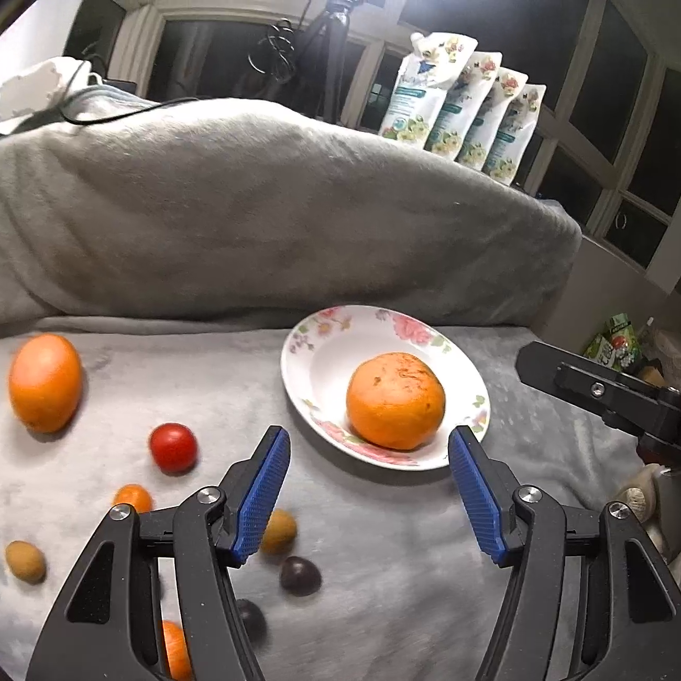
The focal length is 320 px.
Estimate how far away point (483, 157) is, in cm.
44.1
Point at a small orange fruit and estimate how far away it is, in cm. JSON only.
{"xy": [133, 498], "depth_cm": 13.0}
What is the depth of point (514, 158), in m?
0.45
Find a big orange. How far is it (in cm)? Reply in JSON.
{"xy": [395, 401], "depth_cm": 20.1}
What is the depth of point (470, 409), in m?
0.27
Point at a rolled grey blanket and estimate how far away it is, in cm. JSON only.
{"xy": [250, 210], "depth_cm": 21.6}
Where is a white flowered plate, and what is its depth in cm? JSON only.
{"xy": [318, 367], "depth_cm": 26.5}
